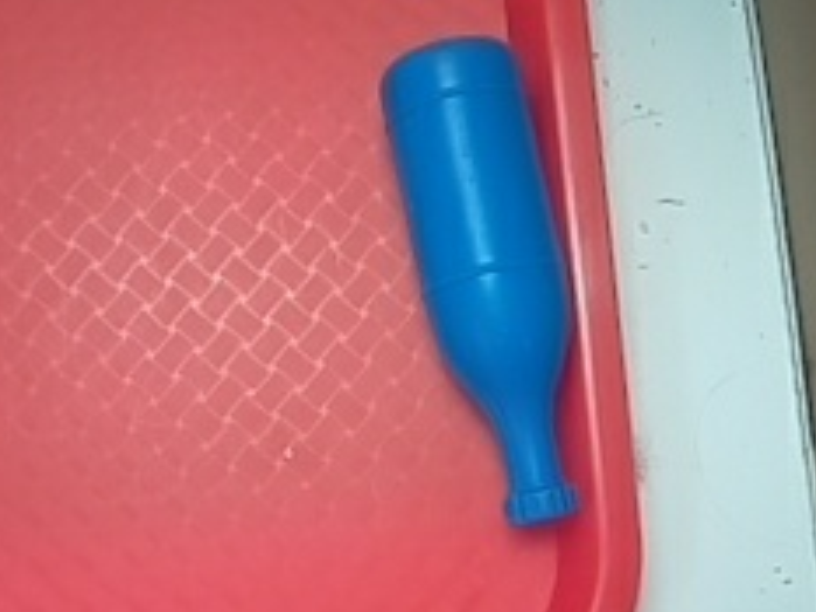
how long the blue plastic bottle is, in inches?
Probably 4.5 inches.

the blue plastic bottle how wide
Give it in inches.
About 1.3 inches.

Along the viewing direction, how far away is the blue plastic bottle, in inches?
It's about 10.4 inches away.

